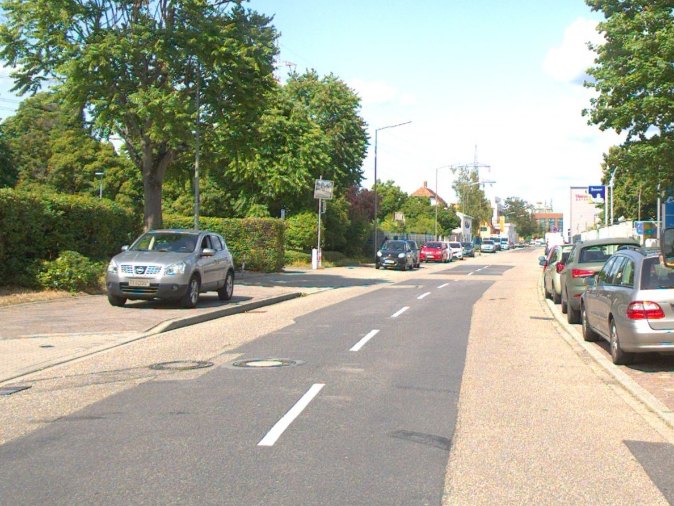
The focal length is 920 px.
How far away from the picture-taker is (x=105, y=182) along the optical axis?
50962mm

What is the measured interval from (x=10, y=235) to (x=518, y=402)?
16.8 meters

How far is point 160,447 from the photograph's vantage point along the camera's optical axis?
7.01m

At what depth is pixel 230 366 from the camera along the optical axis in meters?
11.5

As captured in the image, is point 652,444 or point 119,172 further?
point 119,172

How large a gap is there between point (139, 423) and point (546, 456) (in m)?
3.45

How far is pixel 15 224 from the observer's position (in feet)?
74.0

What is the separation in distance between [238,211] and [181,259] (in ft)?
97.8

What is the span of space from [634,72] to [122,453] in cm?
2614

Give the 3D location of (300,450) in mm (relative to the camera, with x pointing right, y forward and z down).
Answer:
(-266, 6906, 1395)

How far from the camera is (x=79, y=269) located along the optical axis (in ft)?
75.4

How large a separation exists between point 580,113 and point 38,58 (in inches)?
666

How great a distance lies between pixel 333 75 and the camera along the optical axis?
56.5m

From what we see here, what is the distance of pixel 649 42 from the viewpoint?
2573cm

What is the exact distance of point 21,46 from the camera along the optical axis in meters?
28.6

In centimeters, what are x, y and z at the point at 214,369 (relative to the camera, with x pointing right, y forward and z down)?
(-149, 1144, 136)

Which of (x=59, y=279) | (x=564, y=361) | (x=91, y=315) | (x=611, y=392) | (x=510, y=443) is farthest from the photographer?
(x=59, y=279)

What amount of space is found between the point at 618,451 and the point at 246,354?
6.88 m

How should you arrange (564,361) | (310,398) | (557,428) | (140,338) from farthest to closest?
(140,338), (564,361), (310,398), (557,428)

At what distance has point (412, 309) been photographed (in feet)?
68.0

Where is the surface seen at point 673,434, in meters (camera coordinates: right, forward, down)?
(2.86, 7.60, 1.47)

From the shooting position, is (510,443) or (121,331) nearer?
(510,443)

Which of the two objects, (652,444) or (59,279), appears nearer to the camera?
(652,444)
